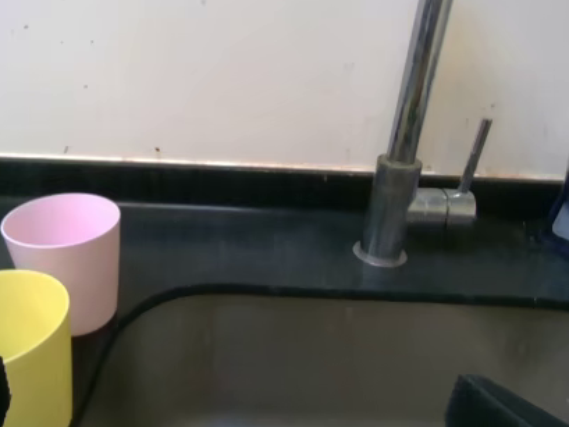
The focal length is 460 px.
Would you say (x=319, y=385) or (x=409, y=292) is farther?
(x=409, y=292)

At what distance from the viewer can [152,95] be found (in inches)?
17.57

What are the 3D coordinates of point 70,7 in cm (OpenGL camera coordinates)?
(-19.8, 19.1, -40.5)

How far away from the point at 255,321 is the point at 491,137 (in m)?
0.317

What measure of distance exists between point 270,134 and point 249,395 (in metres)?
0.263

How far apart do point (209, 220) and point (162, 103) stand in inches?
5.01

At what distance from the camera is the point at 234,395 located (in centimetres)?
31.8

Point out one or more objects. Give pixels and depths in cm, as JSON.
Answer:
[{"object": "chrome faucet", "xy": [418, 113], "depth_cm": 37.2}]

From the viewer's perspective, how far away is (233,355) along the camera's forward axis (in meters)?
0.348

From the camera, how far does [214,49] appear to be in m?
0.435

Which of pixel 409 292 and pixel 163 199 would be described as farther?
pixel 163 199

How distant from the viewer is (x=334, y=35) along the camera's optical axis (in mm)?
441

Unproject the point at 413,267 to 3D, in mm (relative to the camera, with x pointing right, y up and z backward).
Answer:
(114, -49, -422)

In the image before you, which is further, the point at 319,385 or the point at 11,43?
the point at 11,43

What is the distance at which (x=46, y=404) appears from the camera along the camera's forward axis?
0.686ft

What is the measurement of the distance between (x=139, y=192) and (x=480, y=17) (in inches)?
14.59

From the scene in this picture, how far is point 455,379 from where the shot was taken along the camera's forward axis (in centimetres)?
35.0

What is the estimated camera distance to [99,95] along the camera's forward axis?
1.448 ft
